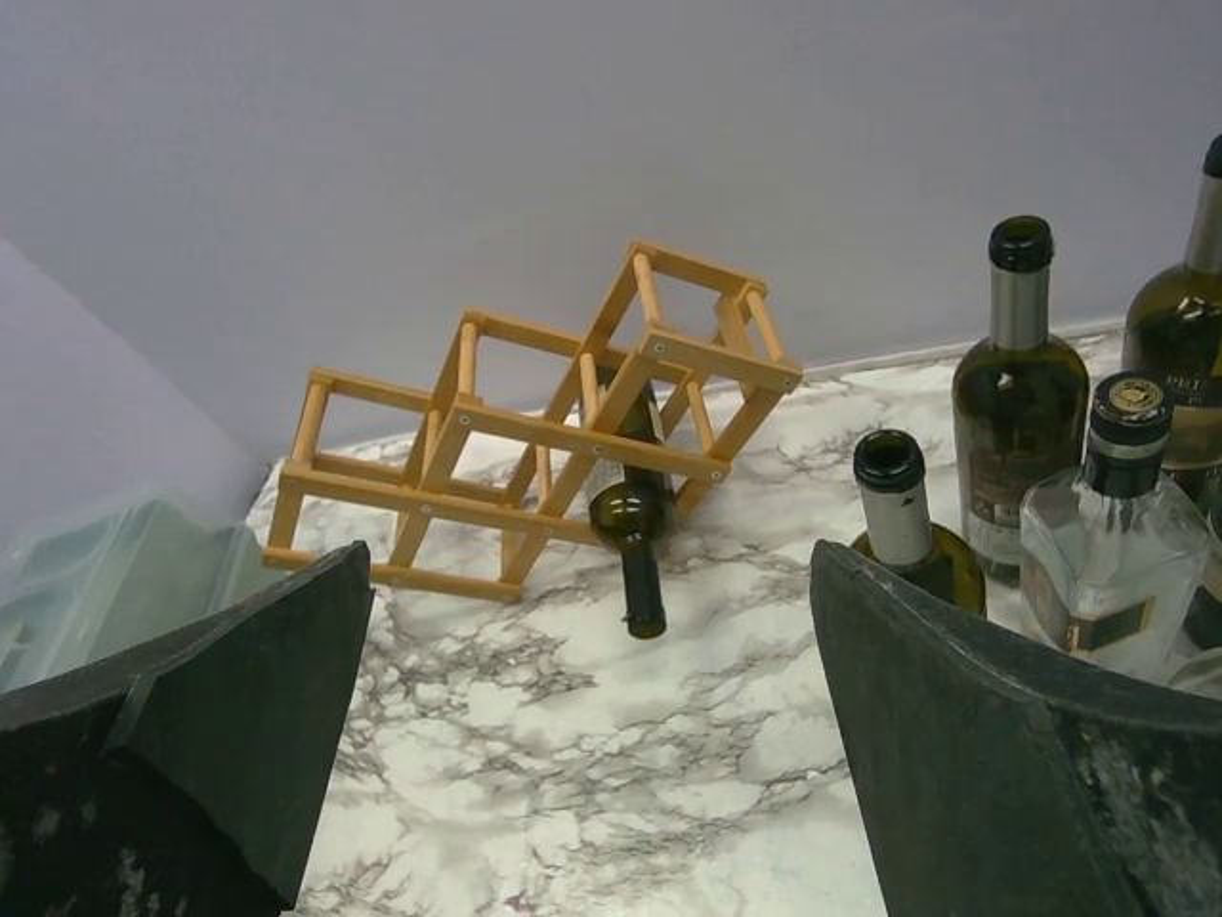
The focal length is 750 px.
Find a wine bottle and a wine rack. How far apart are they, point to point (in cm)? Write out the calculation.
Wine bottle: at (1173, 329), depth ≈ 41.7 cm
Wine rack: at (422, 491), depth ≈ 60.6 cm
Difference across the image ≈ 48.1 cm
Depth difference = 60.6 − 41.7 = 18.9 cm
Straight-line distance = √(difference across the image² + depth difference²) = √(48.1² + 18.9²) = 51.7 cm
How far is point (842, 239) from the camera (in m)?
0.67
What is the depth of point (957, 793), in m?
0.08
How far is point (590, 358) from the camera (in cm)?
65.1
